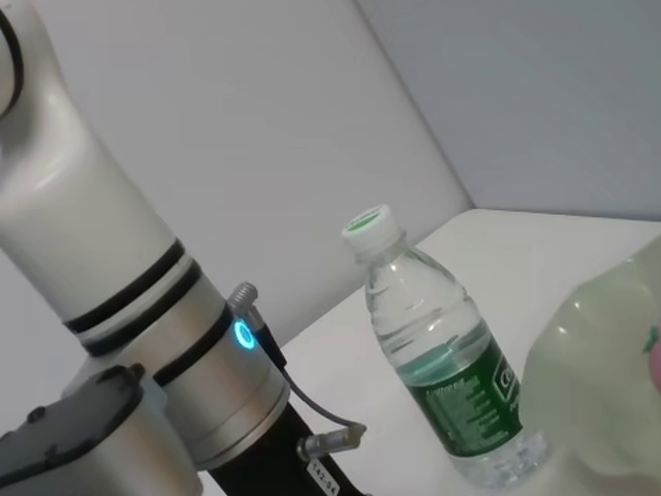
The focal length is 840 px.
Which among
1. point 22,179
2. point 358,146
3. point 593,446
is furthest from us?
point 358,146

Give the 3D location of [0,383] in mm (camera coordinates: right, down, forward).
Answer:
(-324, 133, 826)

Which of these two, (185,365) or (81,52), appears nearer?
(185,365)

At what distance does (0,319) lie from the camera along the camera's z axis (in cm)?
82.3

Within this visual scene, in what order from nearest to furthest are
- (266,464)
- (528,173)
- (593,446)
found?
(266,464), (593,446), (528,173)

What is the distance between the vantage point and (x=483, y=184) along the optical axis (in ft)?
2.95

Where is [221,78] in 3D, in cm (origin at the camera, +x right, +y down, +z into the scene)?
(-11.0, -17.1, 85.7)

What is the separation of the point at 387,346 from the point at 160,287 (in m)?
0.18

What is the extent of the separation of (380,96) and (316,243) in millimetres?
170

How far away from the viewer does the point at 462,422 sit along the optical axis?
0.48 meters

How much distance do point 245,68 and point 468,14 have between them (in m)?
0.24

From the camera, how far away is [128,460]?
27.1 centimetres

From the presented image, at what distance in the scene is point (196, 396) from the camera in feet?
1.15

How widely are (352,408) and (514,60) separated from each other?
32.0 centimetres

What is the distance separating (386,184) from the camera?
0.92 meters

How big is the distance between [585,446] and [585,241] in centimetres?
34.3

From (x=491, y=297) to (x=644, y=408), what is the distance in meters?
0.25

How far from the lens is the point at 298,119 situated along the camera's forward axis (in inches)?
34.82

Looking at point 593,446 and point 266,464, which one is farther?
point 593,446

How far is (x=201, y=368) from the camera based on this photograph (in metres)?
0.35

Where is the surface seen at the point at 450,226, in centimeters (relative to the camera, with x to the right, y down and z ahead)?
(13.2, -2.4, 93.2)

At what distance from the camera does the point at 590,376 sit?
19.52 inches

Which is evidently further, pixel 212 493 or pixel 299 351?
pixel 299 351
